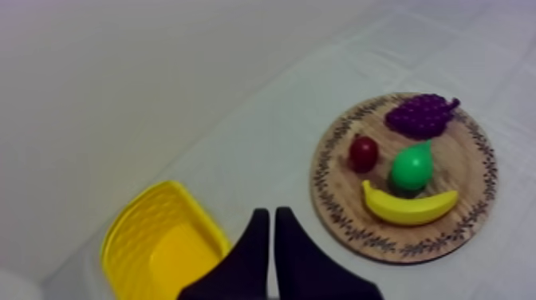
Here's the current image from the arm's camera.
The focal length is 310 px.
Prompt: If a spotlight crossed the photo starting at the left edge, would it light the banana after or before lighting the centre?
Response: After.

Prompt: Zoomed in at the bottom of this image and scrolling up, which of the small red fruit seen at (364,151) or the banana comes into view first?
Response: The banana.

